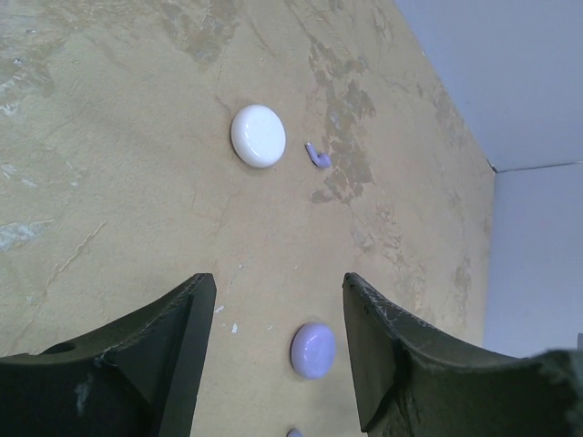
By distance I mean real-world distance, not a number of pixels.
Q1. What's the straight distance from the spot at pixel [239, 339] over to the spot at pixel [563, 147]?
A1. roughly 79.2 centimeters

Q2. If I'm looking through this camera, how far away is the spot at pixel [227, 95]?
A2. 27.9 centimeters or so.

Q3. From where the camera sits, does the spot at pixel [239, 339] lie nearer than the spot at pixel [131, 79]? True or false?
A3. False.

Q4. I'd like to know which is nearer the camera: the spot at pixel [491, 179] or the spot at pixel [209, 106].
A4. The spot at pixel [209, 106], it seems.

